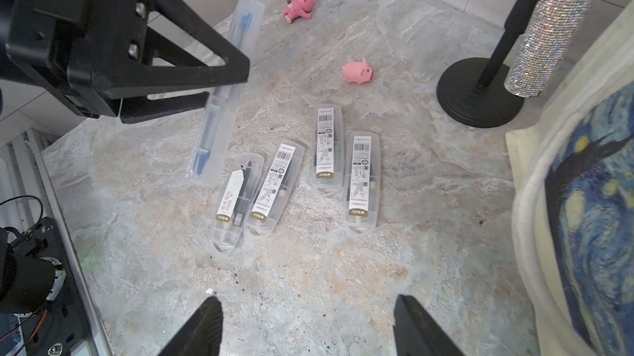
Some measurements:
Query: How much more must the gripper move forward for its fingers to be level with the bag at (628,146), in m? Reply in plain English.
Result: 0.100 m in the pointing direction.
Query: What's the sideways correction so the jaws line up with the bag at (628,146), in m? Reply in plain English.
Result: Maybe 0.207 m right.
Query: How far is the black stand at (481,95) displaced sideways from the gripper fingers, in m? Reply in plain English.
Result: It's 0.243 m right.
Query: Depth reading at the black stand at (481,95), in m? Reply in plain English.
Result: About 0.391 m.
